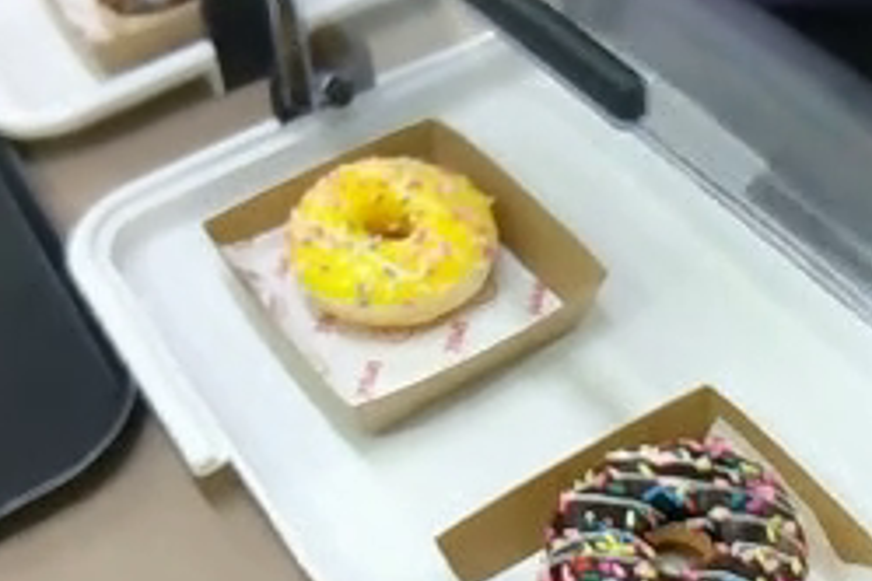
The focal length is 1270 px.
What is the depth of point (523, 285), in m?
0.570
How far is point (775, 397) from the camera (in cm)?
52.9
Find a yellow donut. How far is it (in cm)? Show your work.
Position in the image: (393, 239)
Edges: (288, 243), (495, 243)
Size in pixels = 495 - 288 = 207 px
Physical size ≈ 9.1 cm
Depth = focal length × physical size / size in pixels = 1270 × 9.1 / 207 = 55.8 cm
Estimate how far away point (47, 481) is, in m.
0.507
